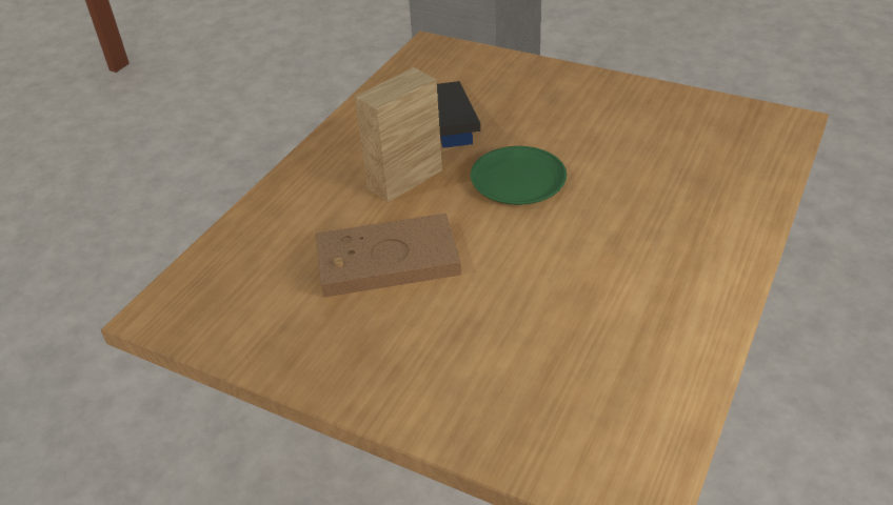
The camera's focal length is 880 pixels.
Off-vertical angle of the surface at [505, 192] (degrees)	90
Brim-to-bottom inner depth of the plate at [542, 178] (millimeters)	10
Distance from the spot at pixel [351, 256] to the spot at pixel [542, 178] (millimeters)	316
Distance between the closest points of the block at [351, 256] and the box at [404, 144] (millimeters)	70
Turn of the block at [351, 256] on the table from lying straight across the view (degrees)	11
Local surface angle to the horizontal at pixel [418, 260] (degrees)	0
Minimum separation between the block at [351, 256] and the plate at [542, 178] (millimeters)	71
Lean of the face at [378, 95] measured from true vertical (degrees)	90
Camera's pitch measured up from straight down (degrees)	48
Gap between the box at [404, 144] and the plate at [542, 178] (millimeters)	45
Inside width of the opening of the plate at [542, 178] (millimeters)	132
